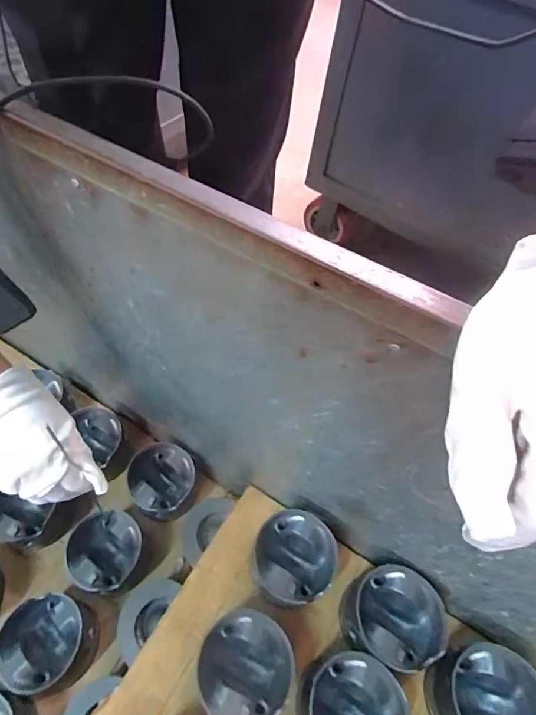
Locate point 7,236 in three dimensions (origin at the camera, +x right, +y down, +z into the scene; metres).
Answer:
(-0.277, -0.129, 0.436)

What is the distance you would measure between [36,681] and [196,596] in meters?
0.18

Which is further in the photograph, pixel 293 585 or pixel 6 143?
pixel 293 585

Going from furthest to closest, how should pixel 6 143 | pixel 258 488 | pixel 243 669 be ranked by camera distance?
1. pixel 258 488
2. pixel 243 669
3. pixel 6 143

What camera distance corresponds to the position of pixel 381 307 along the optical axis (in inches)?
9.71

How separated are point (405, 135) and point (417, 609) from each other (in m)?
0.86

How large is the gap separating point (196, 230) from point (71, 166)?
4.38 inches

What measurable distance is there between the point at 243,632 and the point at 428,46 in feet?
3.27

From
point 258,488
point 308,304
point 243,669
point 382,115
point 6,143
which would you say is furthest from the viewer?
point 382,115

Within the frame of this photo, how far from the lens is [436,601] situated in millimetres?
449

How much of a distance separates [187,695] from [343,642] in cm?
16.9

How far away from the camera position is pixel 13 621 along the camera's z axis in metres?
0.47

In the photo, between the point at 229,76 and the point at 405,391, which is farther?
the point at 229,76

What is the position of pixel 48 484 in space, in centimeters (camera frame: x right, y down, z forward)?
(-19.3, 11.1, 37.0)

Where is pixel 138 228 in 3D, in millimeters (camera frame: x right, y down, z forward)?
(-97, -97, 309)

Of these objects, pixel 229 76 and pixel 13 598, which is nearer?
pixel 229 76

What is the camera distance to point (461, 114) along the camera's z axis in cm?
81.4

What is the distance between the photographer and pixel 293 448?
42.7 centimetres

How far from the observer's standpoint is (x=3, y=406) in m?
0.35

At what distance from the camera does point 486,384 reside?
19.2 cm

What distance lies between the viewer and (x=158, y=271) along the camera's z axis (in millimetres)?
335

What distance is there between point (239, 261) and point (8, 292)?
0.21 m

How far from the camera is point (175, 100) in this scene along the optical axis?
1.921 feet
